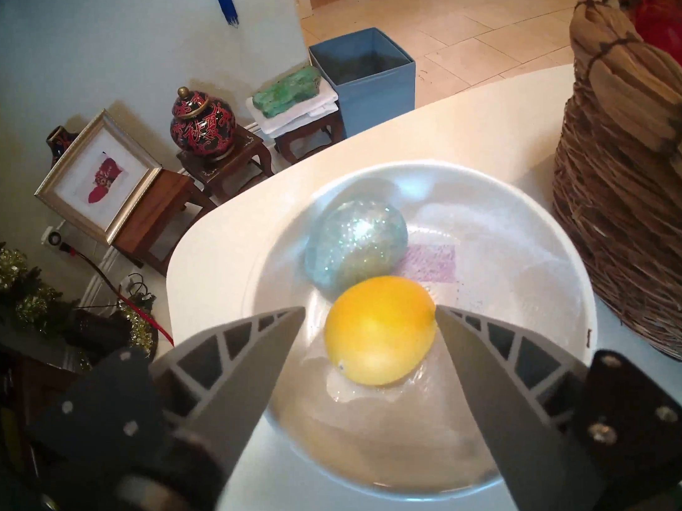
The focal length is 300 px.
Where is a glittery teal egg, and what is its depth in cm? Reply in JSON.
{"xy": [356, 248], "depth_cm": 13.3}
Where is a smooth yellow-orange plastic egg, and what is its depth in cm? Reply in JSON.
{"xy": [379, 329], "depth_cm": 11.0}
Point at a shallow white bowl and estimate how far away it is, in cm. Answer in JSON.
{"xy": [545, 220], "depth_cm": 12.5}
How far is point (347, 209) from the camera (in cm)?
13.9
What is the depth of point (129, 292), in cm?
104.8
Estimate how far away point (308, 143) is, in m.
1.166
